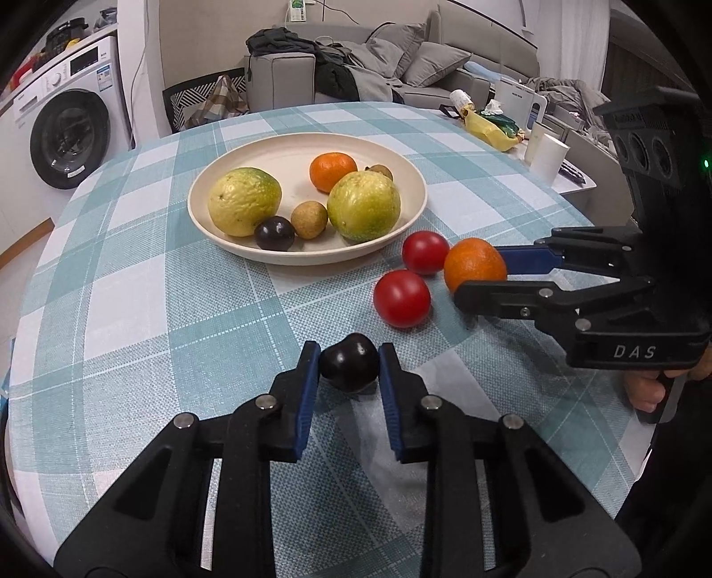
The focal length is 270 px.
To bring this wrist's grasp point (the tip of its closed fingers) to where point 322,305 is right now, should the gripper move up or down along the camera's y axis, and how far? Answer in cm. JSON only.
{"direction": "up", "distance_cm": 2.0}

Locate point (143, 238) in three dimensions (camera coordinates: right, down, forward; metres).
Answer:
(-0.178, -0.036, 0.189)

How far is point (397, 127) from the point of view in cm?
39.2

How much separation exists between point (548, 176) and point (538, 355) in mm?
623

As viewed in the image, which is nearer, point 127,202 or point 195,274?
point 195,274

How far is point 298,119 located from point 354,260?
337 mm

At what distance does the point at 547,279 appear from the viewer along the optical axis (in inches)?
7.49

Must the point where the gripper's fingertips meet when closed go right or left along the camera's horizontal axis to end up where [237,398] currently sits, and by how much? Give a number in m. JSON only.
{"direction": "left", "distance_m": 0.054}

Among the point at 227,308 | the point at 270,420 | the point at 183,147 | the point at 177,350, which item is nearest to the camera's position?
the point at 270,420

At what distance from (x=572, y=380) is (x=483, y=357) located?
7.8cm

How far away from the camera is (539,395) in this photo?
0.12 metres

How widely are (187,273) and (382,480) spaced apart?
0.17 metres

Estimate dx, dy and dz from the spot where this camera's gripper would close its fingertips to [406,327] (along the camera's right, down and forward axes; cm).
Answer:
(3.1, -1.0, 1.0)

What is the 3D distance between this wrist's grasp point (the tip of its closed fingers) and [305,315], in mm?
37

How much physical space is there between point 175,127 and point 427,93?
4.940ft

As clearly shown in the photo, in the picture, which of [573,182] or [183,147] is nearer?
[183,147]

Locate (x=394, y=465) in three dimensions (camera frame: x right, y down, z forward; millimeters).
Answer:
(22, 85, 103)

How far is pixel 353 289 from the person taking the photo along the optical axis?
0.556ft

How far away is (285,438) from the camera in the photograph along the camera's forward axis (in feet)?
0.22

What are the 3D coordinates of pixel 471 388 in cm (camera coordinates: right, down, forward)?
(6.7, 5.9, 12.9)

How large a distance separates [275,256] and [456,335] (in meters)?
0.11

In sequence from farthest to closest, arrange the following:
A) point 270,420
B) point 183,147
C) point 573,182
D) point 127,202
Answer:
point 573,182
point 183,147
point 127,202
point 270,420

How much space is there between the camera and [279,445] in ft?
0.21

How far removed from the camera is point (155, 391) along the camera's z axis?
113 mm

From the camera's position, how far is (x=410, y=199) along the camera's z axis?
8.50 inches

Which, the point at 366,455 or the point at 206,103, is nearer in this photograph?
the point at 366,455

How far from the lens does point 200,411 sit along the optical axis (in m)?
0.11
